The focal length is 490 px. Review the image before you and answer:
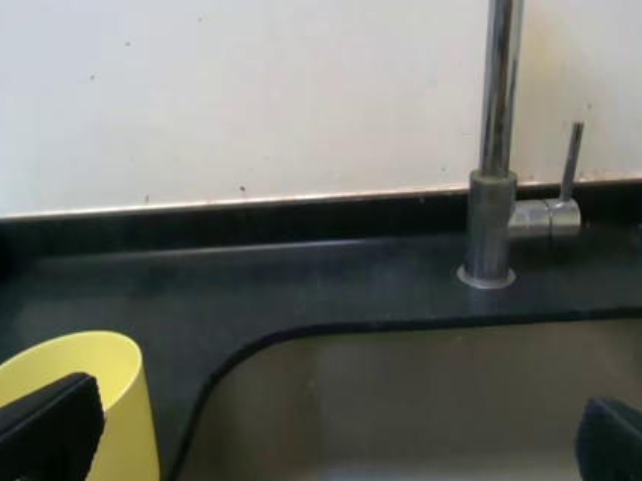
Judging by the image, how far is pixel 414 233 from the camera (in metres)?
0.501

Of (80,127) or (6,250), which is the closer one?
(80,127)

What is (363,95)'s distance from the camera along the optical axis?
46.2cm

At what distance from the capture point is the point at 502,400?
35.6cm

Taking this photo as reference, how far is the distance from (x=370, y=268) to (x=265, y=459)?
194 millimetres

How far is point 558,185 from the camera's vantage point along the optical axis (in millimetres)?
486

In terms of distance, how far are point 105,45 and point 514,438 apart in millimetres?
471

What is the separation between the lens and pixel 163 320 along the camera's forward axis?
0.420 metres

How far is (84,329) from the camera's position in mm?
422

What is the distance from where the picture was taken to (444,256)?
0.463 m

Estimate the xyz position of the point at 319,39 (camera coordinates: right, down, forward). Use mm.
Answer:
(-1, -181, 443)

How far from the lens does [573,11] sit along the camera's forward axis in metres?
0.428

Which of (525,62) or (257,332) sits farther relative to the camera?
(525,62)

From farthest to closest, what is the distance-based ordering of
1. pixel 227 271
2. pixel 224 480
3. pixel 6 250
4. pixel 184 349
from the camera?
pixel 6 250 → pixel 227 271 → pixel 184 349 → pixel 224 480

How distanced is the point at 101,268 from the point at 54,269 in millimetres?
51

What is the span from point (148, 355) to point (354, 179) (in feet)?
0.828

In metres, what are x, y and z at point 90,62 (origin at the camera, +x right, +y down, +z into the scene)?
(-0.211, -0.164, 0.458)

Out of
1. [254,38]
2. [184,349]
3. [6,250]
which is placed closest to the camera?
[184,349]

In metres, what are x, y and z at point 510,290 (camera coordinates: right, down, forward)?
(0.158, 0.042, 0.403)

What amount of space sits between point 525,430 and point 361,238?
9.37 inches

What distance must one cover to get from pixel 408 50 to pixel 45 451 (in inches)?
17.18

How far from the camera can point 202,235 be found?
1.687ft

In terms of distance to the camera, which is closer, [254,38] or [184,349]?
[184,349]
